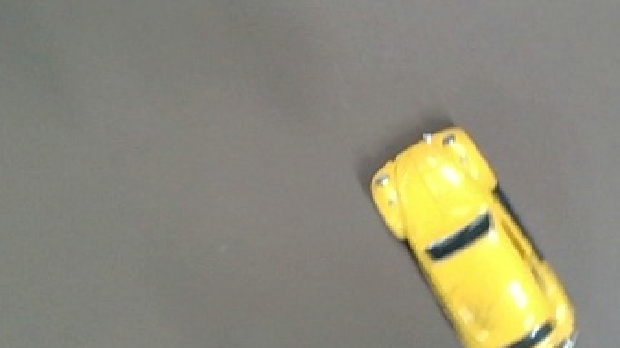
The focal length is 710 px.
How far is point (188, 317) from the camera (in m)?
0.313
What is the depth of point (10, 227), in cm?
31.0
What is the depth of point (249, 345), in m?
0.315
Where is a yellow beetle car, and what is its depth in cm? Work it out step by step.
Pixel: (440, 201)
Edges: (431, 288), (524, 228)
Size in pixels = sqrt((524 - 431)**2 + (288 - 228)**2) = 111 px
Actual size ~ 4.4 cm
Depth = focal length * actual size / size in pixels = 710 * 4.4 / 111 = 28.1 cm
